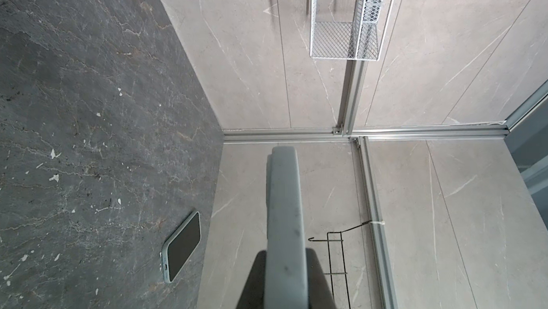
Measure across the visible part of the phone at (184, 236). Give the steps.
Real span ≈ 14.7 cm
Edges: (162, 270), (199, 216)
Apparent span = √((199 - 162)² + (270 - 216)²) = 65 px
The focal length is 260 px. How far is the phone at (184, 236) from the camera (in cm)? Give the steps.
Depth = focal length × real span / apparent span = 260 × 14.7 / 65 = 58.8 cm
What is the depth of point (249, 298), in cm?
6.9
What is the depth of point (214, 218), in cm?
81.1
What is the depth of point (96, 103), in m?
0.347
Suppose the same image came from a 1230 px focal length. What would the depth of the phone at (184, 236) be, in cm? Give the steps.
Depth = focal length × real span / apparent span = 1230 × 14.7 / 65 = 278.2 cm
